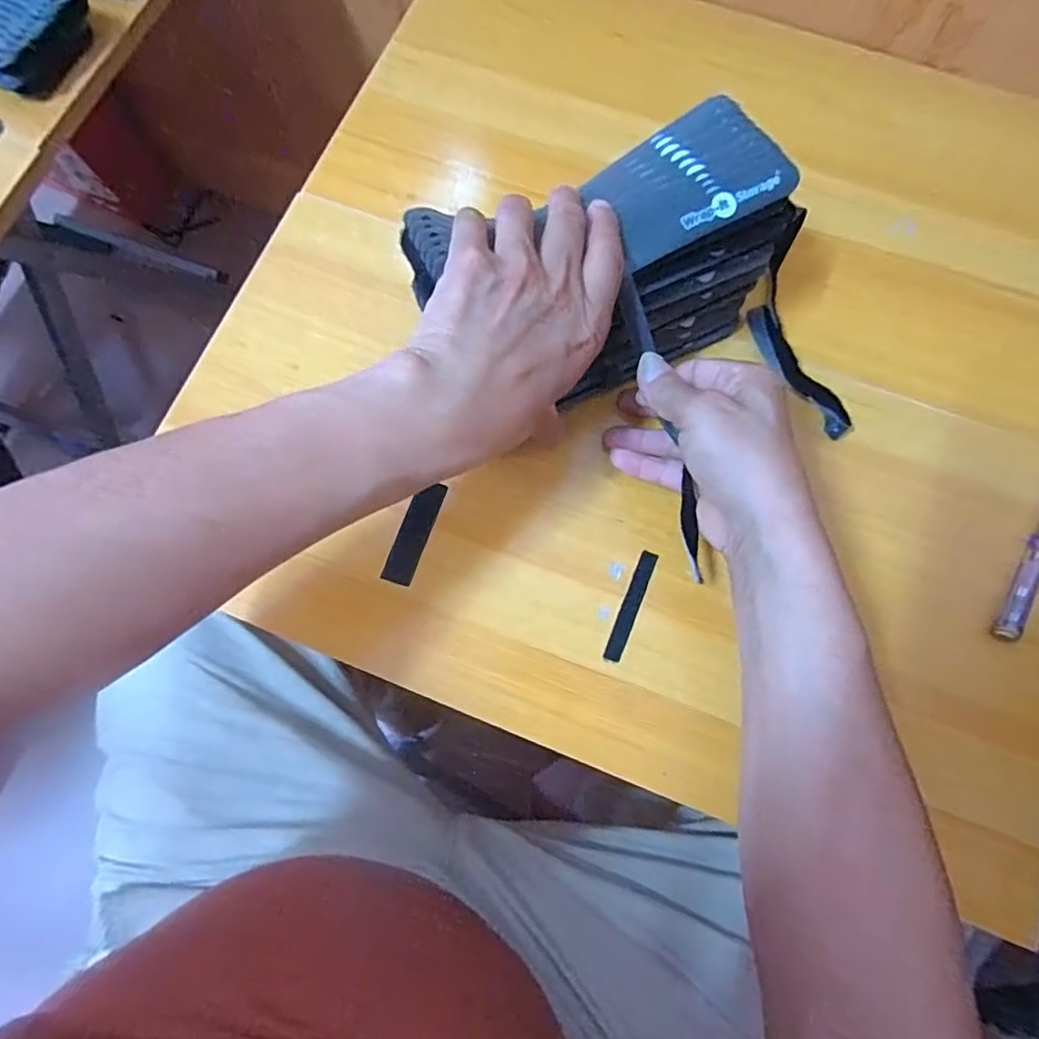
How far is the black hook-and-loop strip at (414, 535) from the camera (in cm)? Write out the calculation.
Edge pixels: (433, 485), (393, 584)
True span: about 6.8 cm
Apparent span = sqrt((433 - 393)^2 + (584 - 485)^2) = 107 px
Focal length: about 580 px
Depth = focal length * true span / apparent span = 580 * 6.8 / 107 = 36.9 cm
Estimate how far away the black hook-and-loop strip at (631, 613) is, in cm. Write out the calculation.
Edge pixels: (650, 552), (609, 662)
True span: about 7.3 cm
Apparent span = sqrt((650 - 609)^2 + (662 - 552)^2) = 117 px
Depth = focal length * true span / apparent span = 580 * 7.3 / 117 = 36.2 cm
